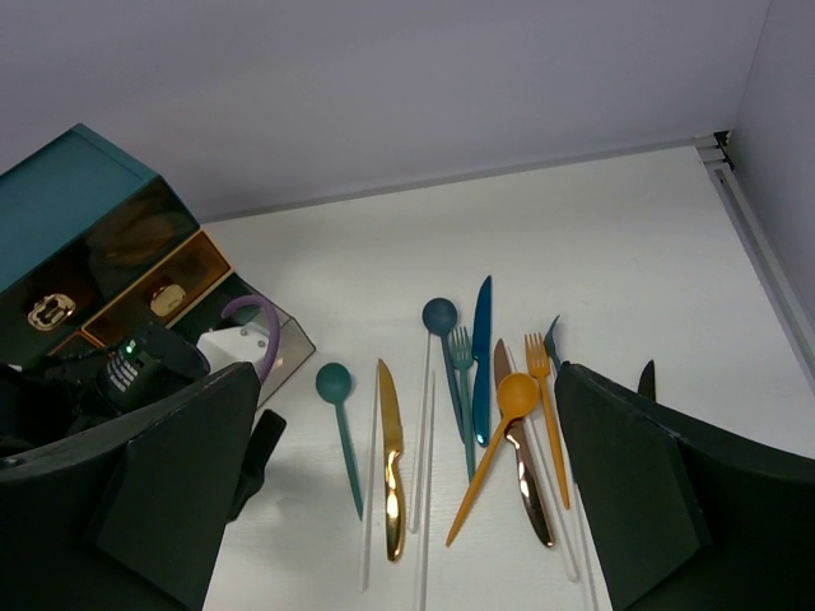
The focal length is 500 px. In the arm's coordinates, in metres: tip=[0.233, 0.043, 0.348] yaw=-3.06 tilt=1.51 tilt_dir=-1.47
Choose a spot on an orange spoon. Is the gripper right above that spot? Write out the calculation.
Orange spoon: pixel (518, 387)
Where the gripper would land: (509, 574)
Error right in the image ≈ 0.030 m
Error up in the image ≈ 0.163 m
Image right, in the arm's axes = (cos(yaw), sin(yaw)) = (cos(-3.06), sin(-3.06)) = (-0.997, -0.082)
Image up, in the arm's axes = (-sin(yaw), cos(yaw)) = (0.082, -0.997)
Move = error right × image right + error up × image up = 0.030 × (-0.997, -0.082) + 0.163 × (0.082, -0.997) = (-0.017, -0.165) m
New position = tip + move = (0.233, 0.043) + (-0.017, -0.165) = (0.216, -0.122) m
Distance to move = √((-0.017)² + (-0.165)²) = 0.166 m
Lined up (within 0.02 m)? 0.166 ≥ 0.02, so no
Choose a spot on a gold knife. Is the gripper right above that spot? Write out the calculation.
Gold knife: pixel (391, 423)
Where the gripper would land: (509, 574)
Error right in the image ≈ -0.106 m
Error up in the image ≈ 0.148 m
Image right, in the arm's axes = (cos(yaw), sin(yaw)) = (cos(-3.06), sin(-3.06)) = (-0.997, -0.082)
Image up, in the arm's axes = (-sin(yaw), cos(yaw)) = (0.082, -0.997)
Move = error right × image right + error up × image up = -0.106 × (-0.997, -0.082) + 0.148 × (0.082, -0.997) = (0.118, -0.139) m
New position = tip + move = (0.233, 0.043) + (0.118, -0.139) = (0.351, -0.096) m
Distance to move = √(0.118² + (-0.139)²) = 0.182 m
Lined up (within 0.02 m)? 0.182 ≥ 0.02, so no
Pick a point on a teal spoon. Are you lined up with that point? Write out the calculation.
Teal spoon: pixel (333, 376)
Where the gripper would land: (509, 574)
Error right in the image ≈ -0.171 m
Error up in the image ≈ 0.204 m
Image right, in the arm's axes = (cos(yaw), sin(yaw)) = (cos(-3.06), sin(-3.06)) = (-0.997, -0.082)
Image up, in the arm's axes = (-sin(yaw), cos(yaw)) = (0.082, -0.997)
Move = error right × image right + error up × image up = -0.171 × (-0.997, -0.082) + 0.204 × (0.082, -0.997) = (0.187, -0.189) m
New position = tip + move = (0.233, 0.043) + (0.187, -0.189) = (0.420, -0.146) m
Distance to move = √(0.187² + (-0.189)²) = 0.266 m
Lined up (within 0.02 m)? 0.266 ≥ 0.02, so no
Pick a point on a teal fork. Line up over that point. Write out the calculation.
Teal fork: pixel (460, 337)
Where the gripper would land: (509, 574)
Error right in the image ≈ -0.027 m
Error up in the image ≈ 0.242 m
Image right, in the arm's axes = (cos(yaw), sin(yaw)) = (cos(-3.06), sin(-3.06)) = (-0.997, -0.082)
Image up, in the arm's axes = (-sin(yaw), cos(yaw)) = (0.082, -0.997)
Move = error right × image right + error up × image up = -0.027 × (-0.997, -0.082) + 0.242 × (0.082, -0.997) = (0.047, -0.239) m
New position = tip + move = (0.233, 0.043) + (0.047, -0.239) = (0.280, -0.196) m
Distance to move = √(0.047² + (-0.239)²) = 0.244 m
Already lined up (within 0.02 m)? 0.244 ≥ 0.02, so no
